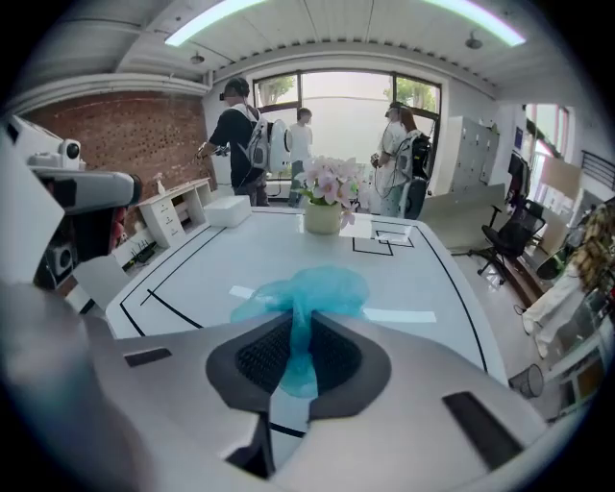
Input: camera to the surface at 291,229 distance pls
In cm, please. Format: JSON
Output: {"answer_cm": 42.5}
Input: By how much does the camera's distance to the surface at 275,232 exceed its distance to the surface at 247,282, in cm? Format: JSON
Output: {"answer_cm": 14.9}
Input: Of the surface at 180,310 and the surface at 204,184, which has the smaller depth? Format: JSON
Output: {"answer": "surface at 180,310"}
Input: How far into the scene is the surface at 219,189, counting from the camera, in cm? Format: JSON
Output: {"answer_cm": 310.3}
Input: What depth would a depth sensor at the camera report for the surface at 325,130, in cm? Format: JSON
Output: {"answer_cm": 232.5}
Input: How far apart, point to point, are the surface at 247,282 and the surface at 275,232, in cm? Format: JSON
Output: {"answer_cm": 18.4}
